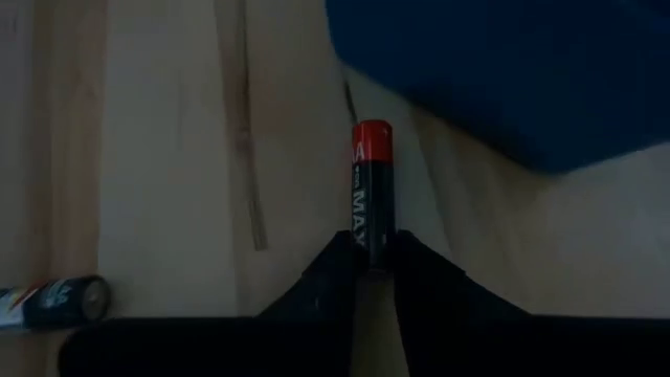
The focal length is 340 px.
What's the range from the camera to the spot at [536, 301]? Depth: 3.7 in.
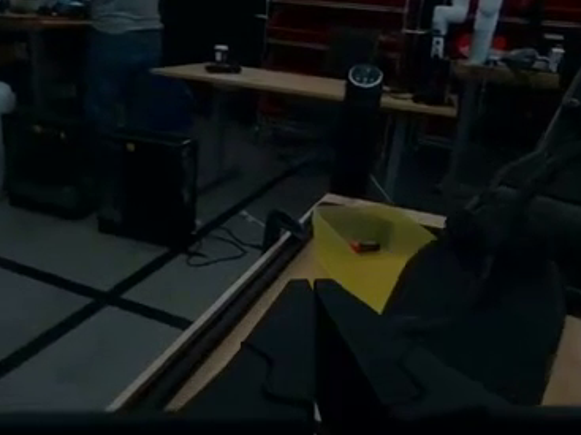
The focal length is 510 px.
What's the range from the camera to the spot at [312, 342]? Depth: 3.0 in.
